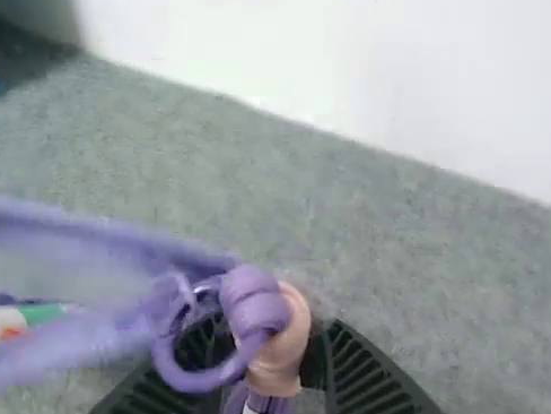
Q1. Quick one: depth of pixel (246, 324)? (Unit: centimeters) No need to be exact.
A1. 10 centimeters

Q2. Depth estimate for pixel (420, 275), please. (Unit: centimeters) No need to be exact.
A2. 34 centimeters

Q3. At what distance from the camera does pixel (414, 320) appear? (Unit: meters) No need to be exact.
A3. 0.32 meters

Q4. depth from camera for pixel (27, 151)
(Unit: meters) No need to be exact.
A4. 0.44 meters

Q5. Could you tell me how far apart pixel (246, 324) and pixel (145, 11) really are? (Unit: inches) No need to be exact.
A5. 17 inches

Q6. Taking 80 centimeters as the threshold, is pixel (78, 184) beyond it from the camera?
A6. no

